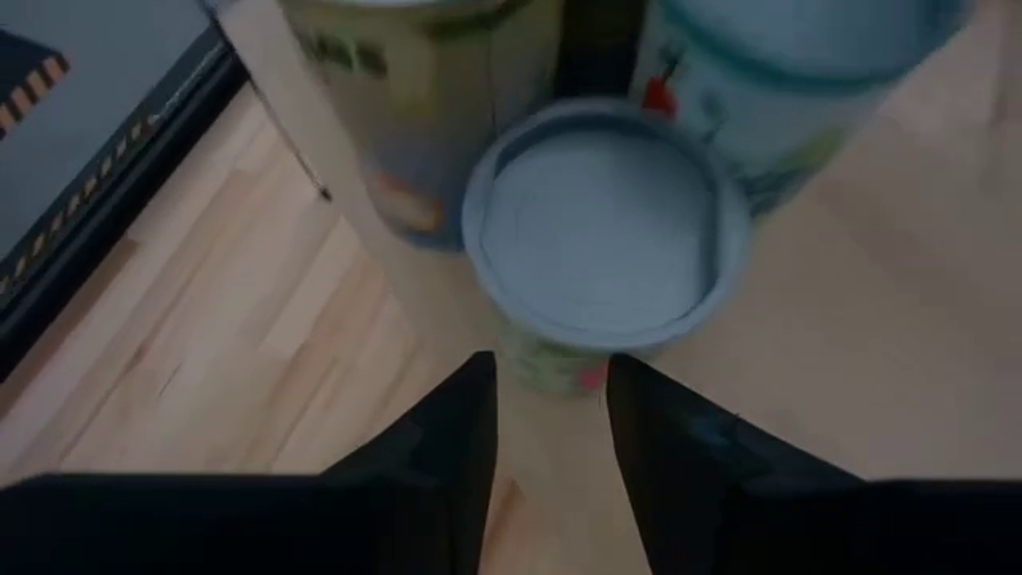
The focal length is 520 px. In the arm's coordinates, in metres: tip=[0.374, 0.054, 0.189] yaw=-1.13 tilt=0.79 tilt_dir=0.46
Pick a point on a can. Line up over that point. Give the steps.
Can: at (599, 224)
Going straight down, the gripper lands at: (551, 428)
Error right in the picture ≈ 0.009 m
Error up in the picture ≈ 0.036 m
Picture right, in the arm's axes = (cos(yaw), sin(yaw)) = (cos(-1.13), sin(-1.13)) = (0.427, -0.904)
Picture up, in the arm's axes = (-sin(yaw), cos(yaw)) = (0.904, 0.427)
Move = error right × picture right + error up × picture up = 0.009 × (0.427, -0.904) + 0.036 × (0.904, 0.427) = (0.036, 0.007) m
Goal = tip + move = (0.374, 0.054) + (0.036, 0.007) = (0.410, 0.061) m
Length of the move = √(0.036² + 0.007²) = 0.037 m
Lined up already (within 0.02 m)? 0.037 ≥ 0.02, so no
